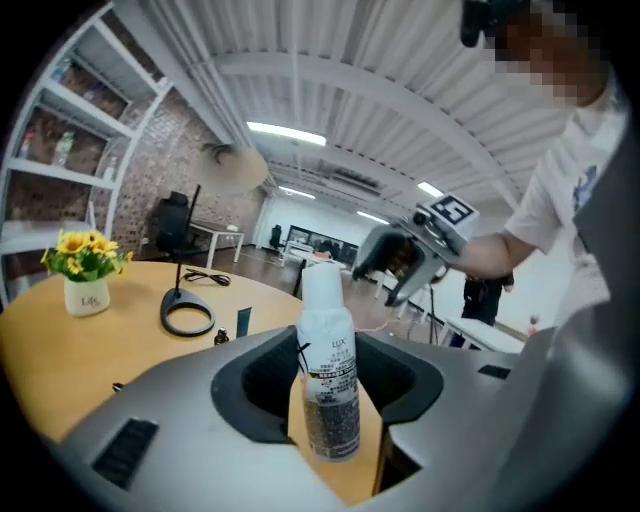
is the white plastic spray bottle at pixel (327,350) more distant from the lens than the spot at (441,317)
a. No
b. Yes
a. No
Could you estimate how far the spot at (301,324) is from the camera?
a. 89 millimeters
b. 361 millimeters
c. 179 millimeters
a. 89 millimeters
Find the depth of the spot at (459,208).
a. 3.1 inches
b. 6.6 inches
b. 6.6 inches
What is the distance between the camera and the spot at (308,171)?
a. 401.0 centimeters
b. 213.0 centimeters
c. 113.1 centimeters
a. 401.0 centimeters
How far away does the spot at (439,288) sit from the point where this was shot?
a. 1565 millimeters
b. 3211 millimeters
b. 3211 millimeters
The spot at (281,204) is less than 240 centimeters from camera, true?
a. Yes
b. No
b. No
